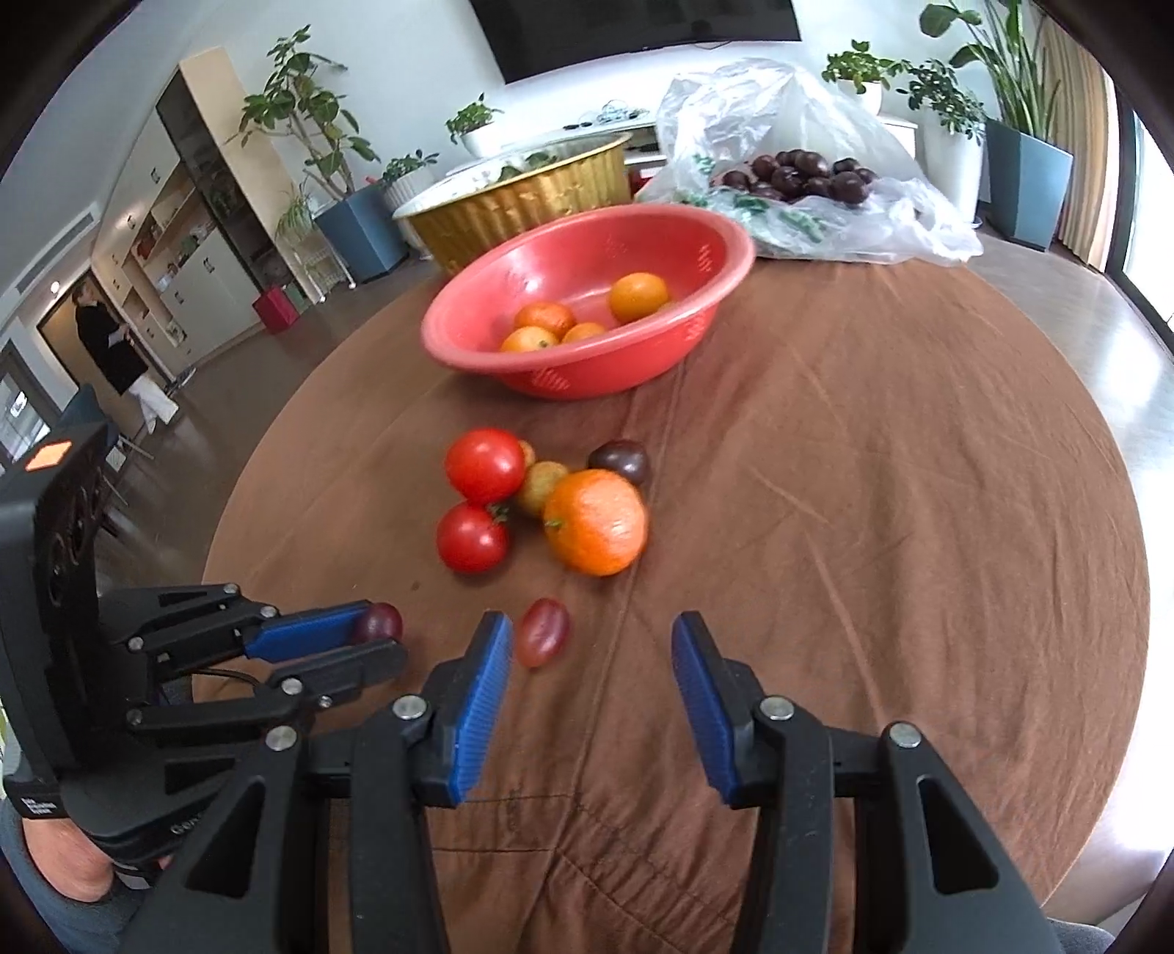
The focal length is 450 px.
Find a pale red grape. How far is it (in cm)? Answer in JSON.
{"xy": [542, 631], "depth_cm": 15.7}
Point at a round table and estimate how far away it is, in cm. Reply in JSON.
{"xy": [916, 514], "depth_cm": 15.1}
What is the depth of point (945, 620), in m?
0.124
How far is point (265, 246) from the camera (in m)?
2.046
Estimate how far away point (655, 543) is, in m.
0.180
